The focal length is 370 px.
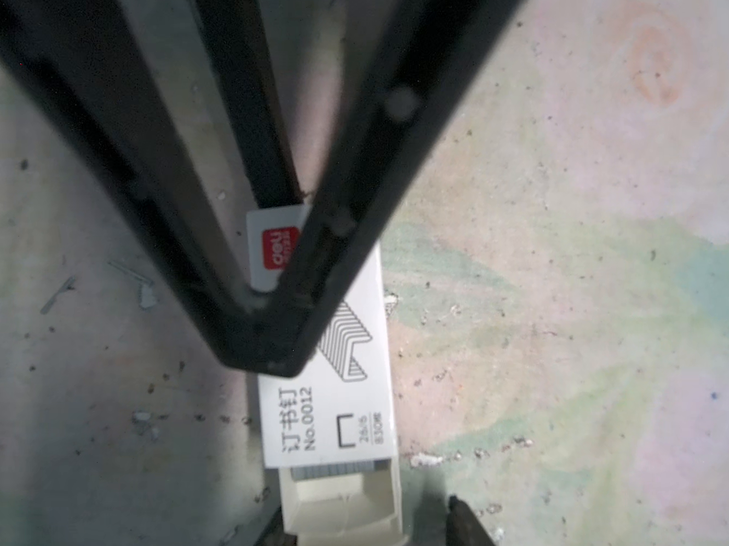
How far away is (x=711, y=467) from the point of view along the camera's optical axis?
98mm

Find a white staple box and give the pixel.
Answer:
(325, 402)

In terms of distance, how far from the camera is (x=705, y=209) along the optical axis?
0.343 ft

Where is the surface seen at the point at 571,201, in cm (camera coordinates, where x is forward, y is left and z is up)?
(10.3, -5.8, 1.8)

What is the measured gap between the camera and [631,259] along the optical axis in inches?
4.03

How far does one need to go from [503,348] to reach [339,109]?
7.5 cm

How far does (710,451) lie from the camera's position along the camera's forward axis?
0.10 meters

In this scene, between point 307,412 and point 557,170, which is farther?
point 557,170

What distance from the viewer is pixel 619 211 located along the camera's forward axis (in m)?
0.10

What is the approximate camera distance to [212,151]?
100 mm

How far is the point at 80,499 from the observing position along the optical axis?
0.300 ft

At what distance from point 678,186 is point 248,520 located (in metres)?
0.14

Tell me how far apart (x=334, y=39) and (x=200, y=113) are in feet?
0.13

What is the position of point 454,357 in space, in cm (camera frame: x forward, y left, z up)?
(9.8, -2.4, -2.2)

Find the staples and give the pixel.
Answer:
(333, 468)

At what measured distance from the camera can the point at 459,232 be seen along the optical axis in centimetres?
10.1

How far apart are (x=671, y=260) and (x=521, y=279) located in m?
0.04

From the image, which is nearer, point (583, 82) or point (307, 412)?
point (307, 412)

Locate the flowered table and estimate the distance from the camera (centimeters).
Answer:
(598, 232), 10.3 centimeters
